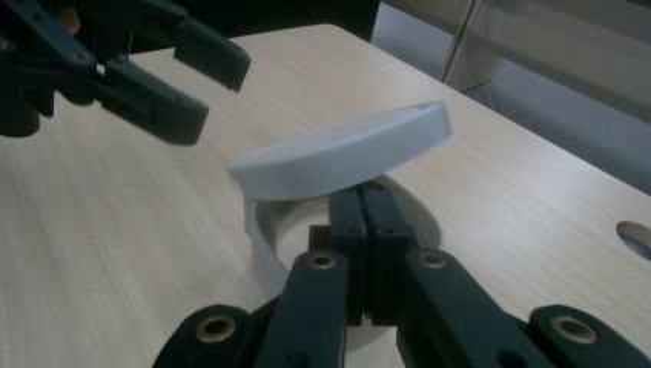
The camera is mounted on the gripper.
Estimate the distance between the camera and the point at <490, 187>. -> Approximately 33.4 centimeters
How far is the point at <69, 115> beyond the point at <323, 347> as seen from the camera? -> Approximately 28.5 centimeters
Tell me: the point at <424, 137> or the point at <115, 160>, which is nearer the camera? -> The point at <424, 137>
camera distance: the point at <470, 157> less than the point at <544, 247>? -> No
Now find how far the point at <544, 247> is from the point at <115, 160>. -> Approximately 38.4 centimeters
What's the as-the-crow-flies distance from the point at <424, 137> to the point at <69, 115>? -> Approximately 37.2 centimeters
